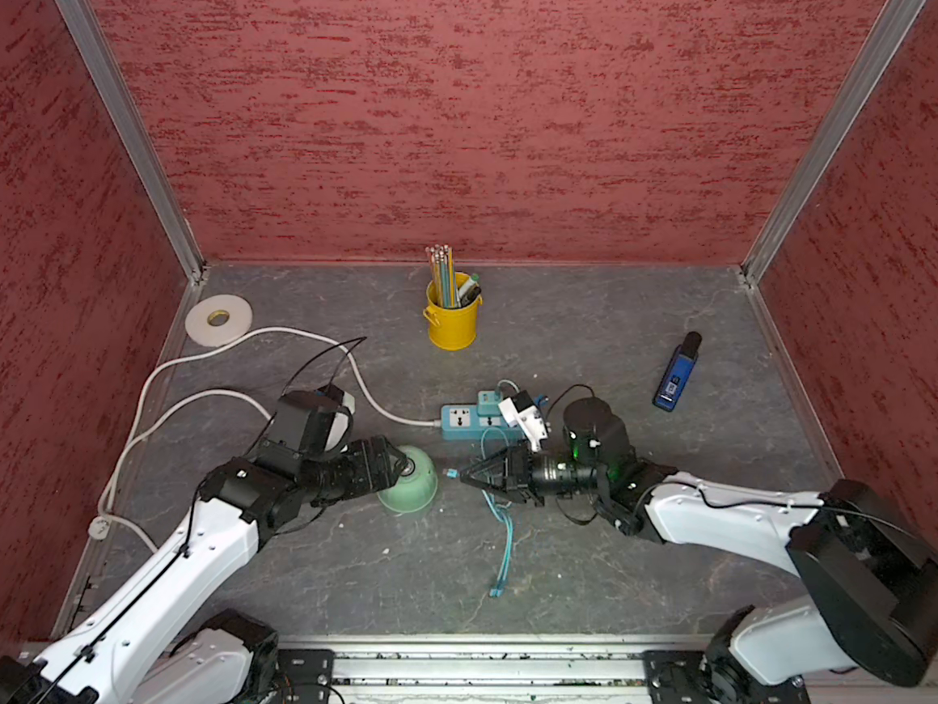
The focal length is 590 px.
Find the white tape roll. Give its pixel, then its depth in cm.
(210, 326), 112.5 cm
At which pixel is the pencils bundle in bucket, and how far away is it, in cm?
(444, 298), 104.2 cm
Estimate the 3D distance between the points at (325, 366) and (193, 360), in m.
0.244
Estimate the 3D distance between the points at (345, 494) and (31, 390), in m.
0.452
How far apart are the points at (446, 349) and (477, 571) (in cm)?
40.0
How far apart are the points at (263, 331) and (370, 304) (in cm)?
21.1
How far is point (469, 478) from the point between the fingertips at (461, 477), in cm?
1.5
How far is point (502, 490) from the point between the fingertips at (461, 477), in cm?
7.1
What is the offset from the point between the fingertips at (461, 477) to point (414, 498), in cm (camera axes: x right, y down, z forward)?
-6.5, 3.4, 1.9
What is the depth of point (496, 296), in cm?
118.9
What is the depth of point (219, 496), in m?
0.558
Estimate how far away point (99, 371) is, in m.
0.943
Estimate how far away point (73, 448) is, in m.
0.876
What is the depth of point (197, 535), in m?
0.519
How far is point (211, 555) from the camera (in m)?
0.508
